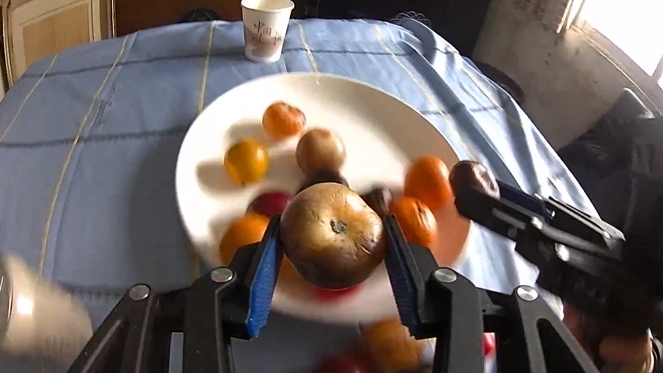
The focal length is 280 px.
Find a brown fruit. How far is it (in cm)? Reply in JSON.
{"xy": [330, 232], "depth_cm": 10.2}
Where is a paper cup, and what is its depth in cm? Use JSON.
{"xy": [266, 14], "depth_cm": 32.2}
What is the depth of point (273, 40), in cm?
35.8
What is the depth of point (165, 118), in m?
0.269
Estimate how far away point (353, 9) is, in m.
1.101
